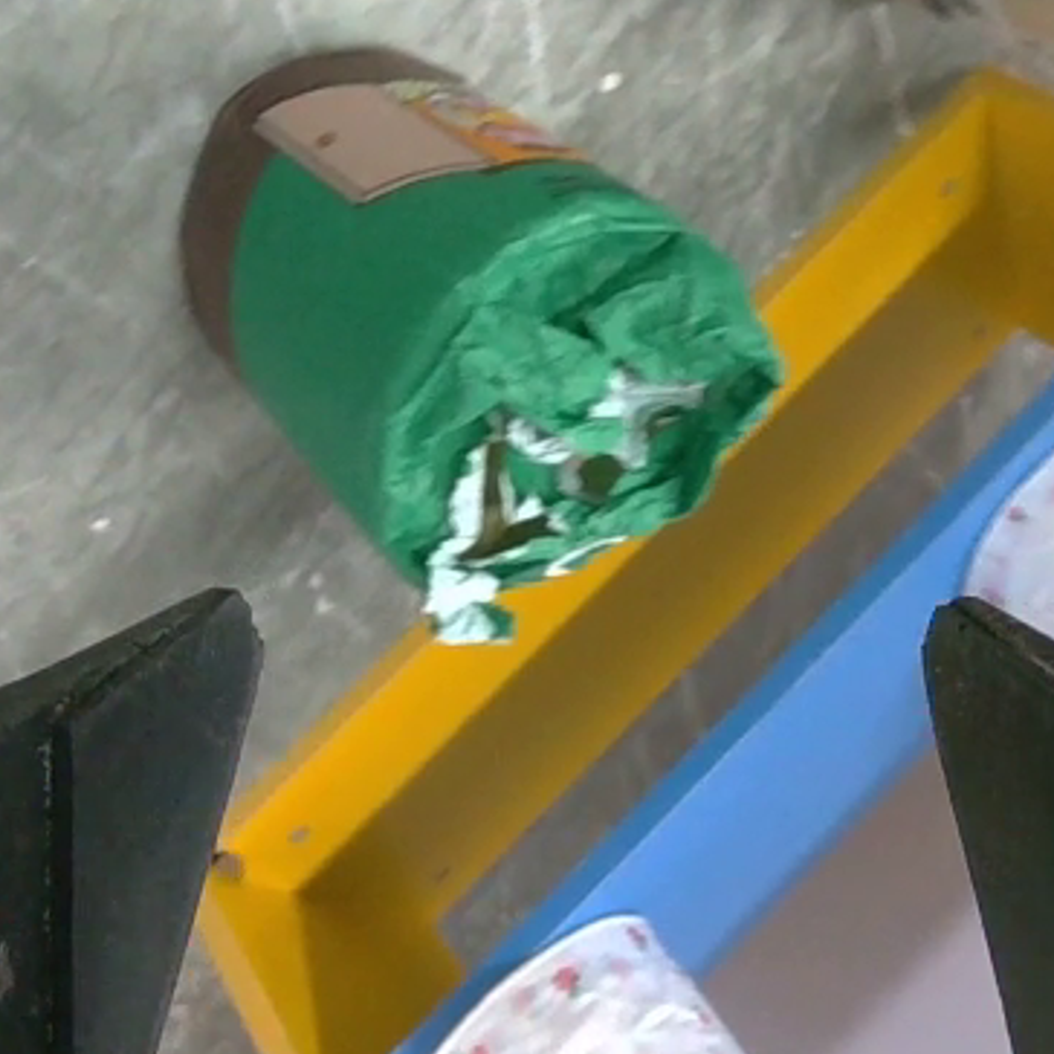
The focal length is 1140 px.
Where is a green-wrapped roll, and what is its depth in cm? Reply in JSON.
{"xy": [516, 366], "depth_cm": 25.3}
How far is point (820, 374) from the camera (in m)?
0.56
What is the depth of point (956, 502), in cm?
43.2
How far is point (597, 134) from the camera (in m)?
0.40
